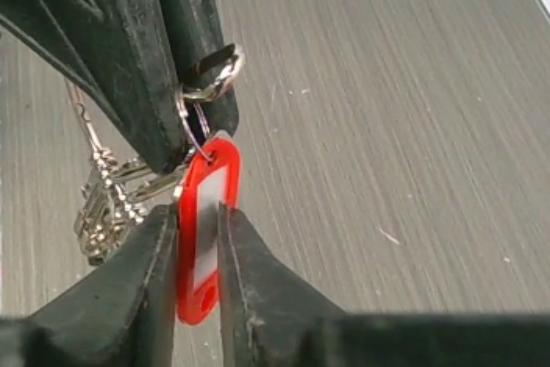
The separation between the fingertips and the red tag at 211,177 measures 0.013 metres.
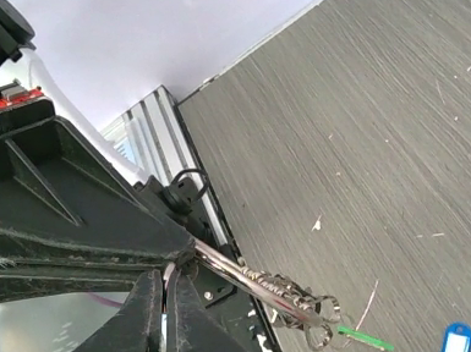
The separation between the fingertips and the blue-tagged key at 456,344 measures 0.402 metres.
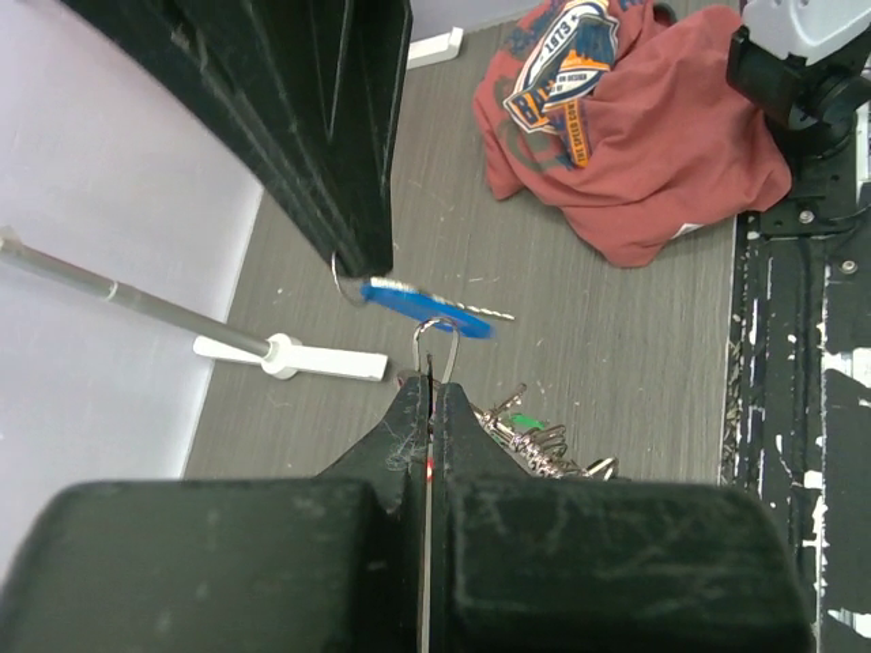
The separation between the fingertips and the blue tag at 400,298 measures 0.027 metres.
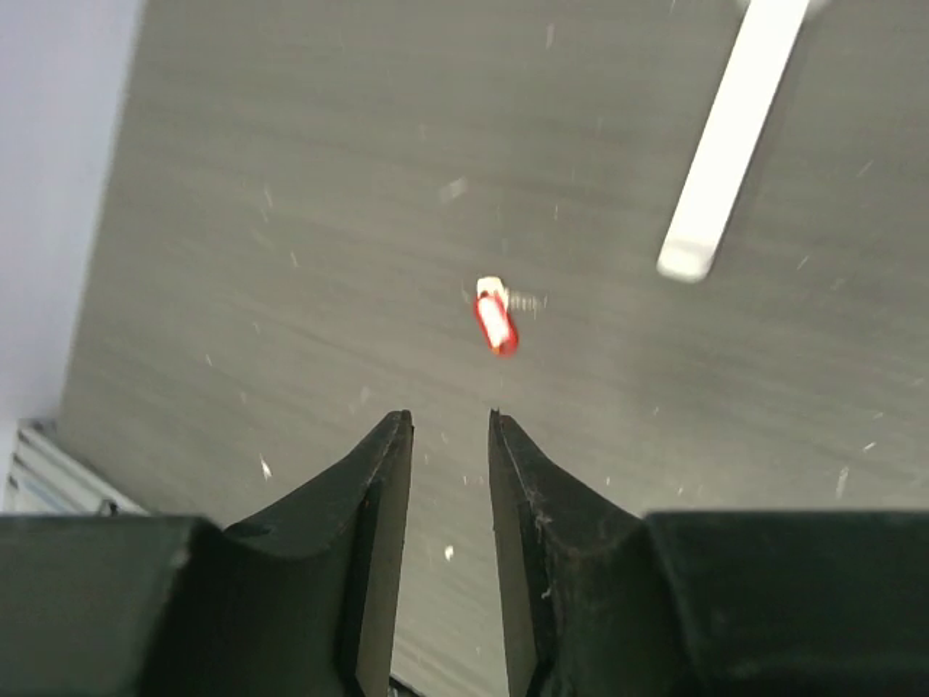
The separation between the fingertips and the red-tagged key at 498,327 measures 0.261 metres.
